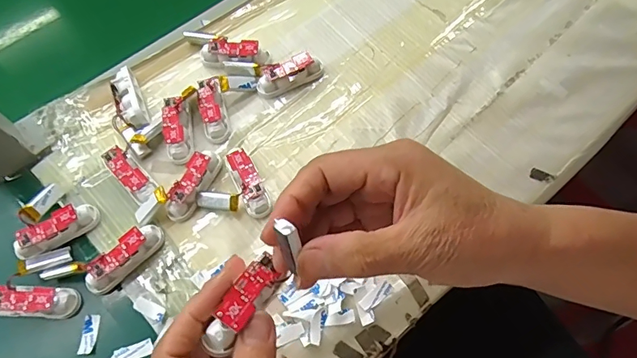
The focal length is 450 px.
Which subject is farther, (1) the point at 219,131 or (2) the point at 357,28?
(2) the point at 357,28

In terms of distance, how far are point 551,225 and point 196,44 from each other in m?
0.342

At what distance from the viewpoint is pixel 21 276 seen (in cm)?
32.5

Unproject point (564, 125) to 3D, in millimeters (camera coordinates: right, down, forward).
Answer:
(212, -46, 390)

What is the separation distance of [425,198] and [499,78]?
0.814 feet

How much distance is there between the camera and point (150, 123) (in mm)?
380

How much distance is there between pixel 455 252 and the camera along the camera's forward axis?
205 millimetres

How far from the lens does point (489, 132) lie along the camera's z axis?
1.274 ft

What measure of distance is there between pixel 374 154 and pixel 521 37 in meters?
0.296

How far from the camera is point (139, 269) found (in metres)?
0.342

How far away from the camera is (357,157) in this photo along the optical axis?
0.220 metres

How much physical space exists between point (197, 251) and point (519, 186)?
0.261 metres

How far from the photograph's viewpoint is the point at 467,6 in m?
0.449

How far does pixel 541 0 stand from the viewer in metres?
0.447

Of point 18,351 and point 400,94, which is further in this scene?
point 400,94

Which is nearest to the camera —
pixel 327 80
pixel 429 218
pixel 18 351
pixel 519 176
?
pixel 429 218

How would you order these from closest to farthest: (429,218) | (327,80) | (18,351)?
(429,218), (18,351), (327,80)

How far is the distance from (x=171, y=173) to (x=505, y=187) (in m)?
0.274

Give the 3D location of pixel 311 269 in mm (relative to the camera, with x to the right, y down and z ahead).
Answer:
(-3, 42, 209)

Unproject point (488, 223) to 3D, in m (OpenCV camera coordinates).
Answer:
(0.079, 0.021, 0.212)

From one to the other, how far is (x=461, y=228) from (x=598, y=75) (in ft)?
0.988

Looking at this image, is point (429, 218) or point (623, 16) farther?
point (623, 16)

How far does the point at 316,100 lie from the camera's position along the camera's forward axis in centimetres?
40.5
